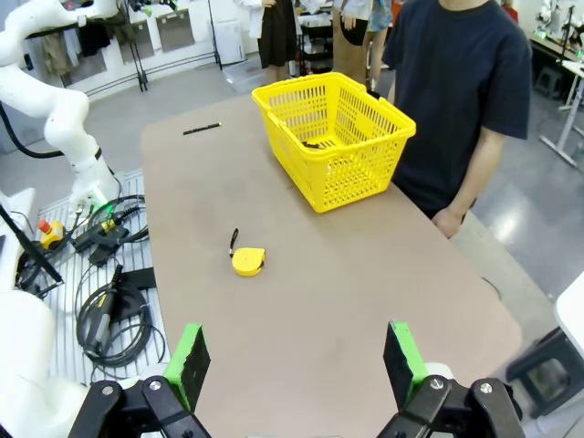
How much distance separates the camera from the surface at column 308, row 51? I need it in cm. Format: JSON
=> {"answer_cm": 286.8}
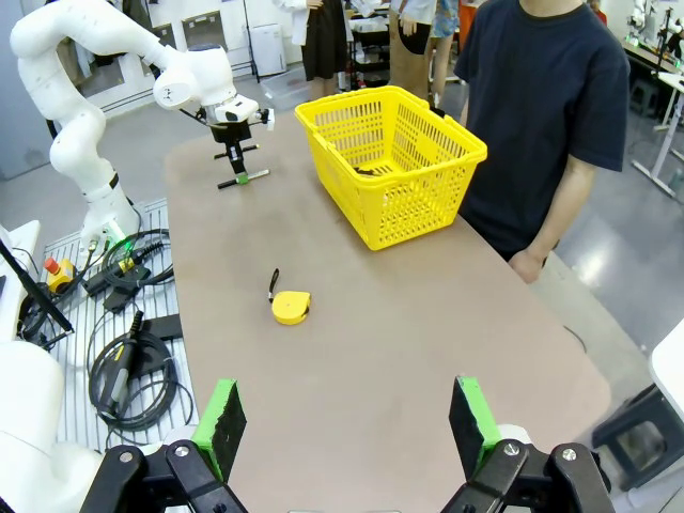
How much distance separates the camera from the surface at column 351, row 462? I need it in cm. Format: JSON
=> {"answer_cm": 47.4}
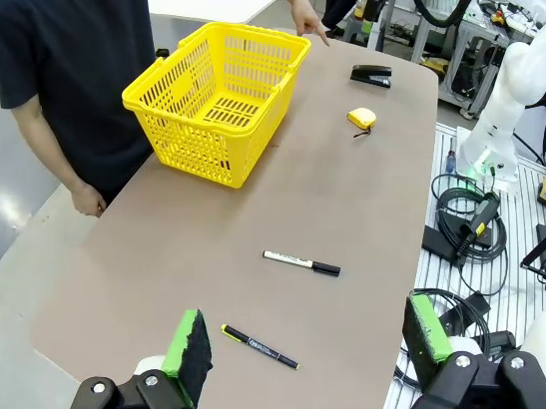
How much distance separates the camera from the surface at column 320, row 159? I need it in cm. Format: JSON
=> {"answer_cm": 77.7}
